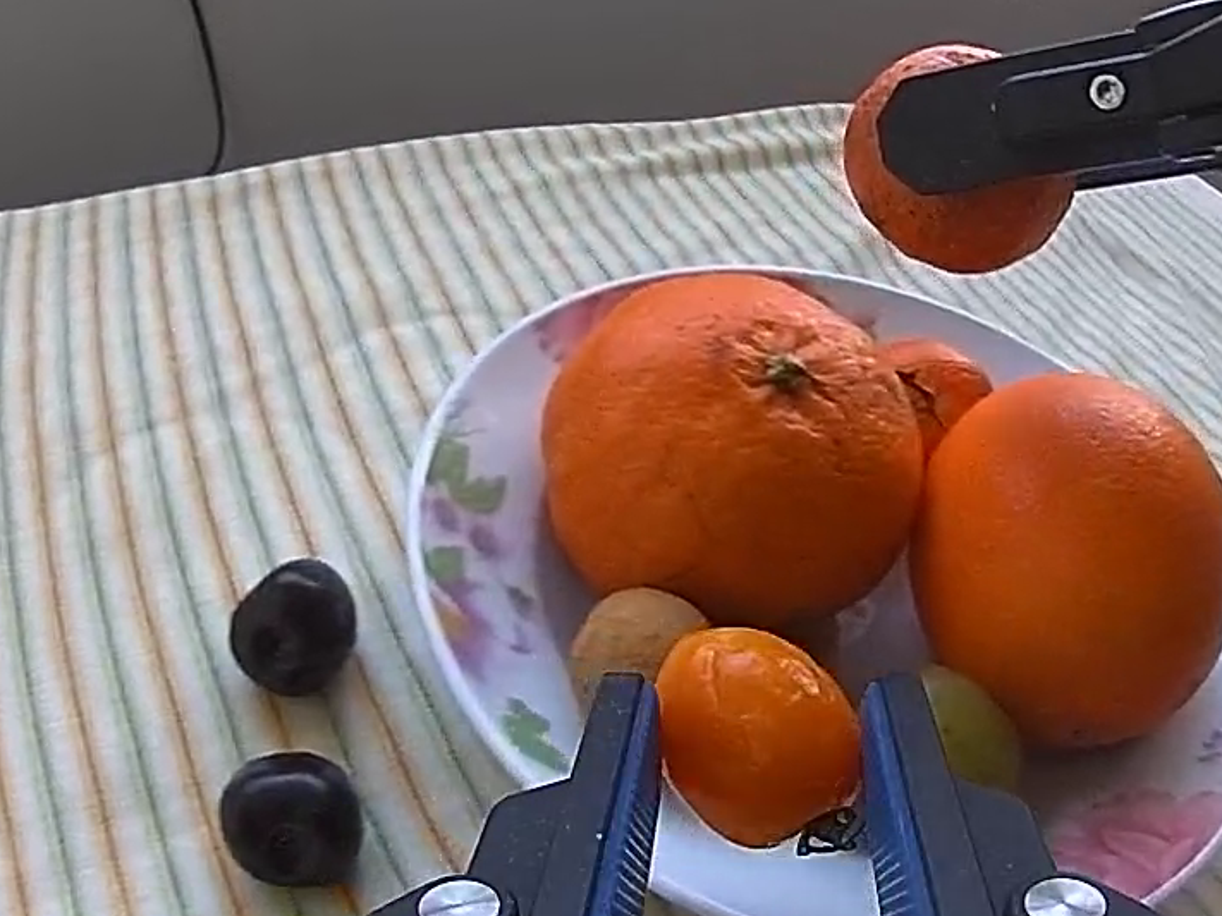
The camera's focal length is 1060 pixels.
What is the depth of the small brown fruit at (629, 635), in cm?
17.1
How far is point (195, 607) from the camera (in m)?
0.19
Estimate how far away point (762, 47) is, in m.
0.63
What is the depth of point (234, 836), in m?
0.14
